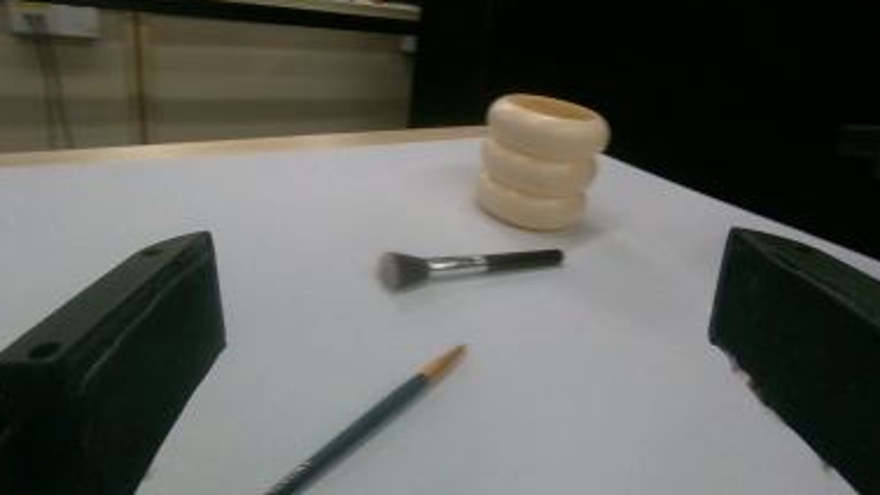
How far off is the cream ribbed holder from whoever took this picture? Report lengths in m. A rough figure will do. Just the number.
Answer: 0.40
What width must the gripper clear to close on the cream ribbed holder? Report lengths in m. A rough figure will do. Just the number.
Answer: 0.10
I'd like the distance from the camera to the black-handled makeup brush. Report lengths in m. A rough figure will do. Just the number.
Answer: 0.32
